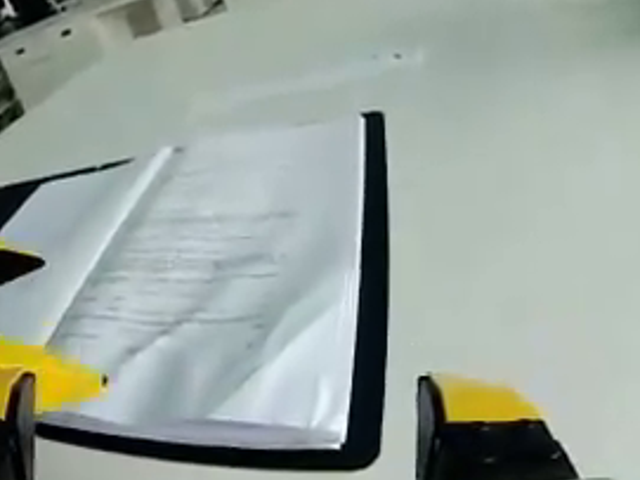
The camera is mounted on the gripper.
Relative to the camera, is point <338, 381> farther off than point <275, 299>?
No.
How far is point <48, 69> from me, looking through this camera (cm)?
240.5 cm.
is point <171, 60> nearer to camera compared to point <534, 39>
No.
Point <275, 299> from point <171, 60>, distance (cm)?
70.0 cm.
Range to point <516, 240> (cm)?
27.1 cm.
